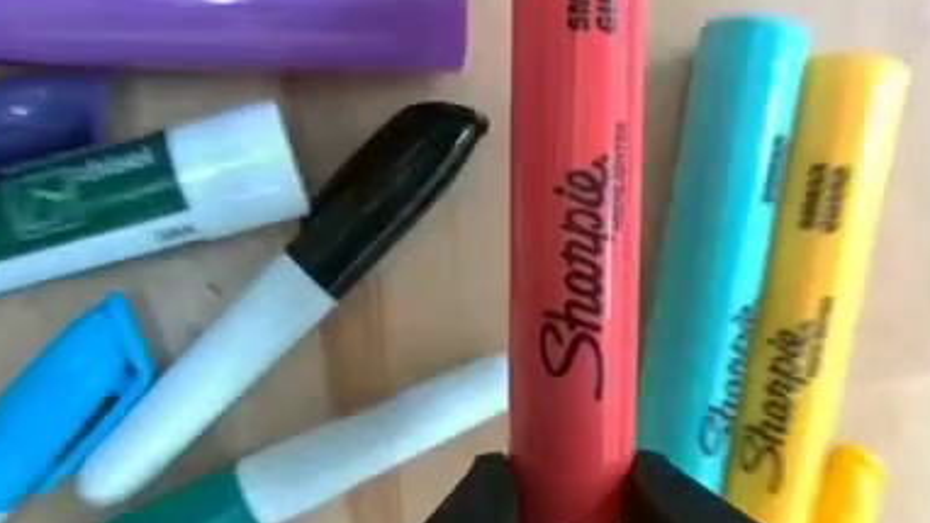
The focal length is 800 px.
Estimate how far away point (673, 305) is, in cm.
13.3
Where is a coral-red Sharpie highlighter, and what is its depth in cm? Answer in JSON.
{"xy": [575, 295], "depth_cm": 9.6}
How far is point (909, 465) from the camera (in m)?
0.158
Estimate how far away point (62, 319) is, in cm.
12.8
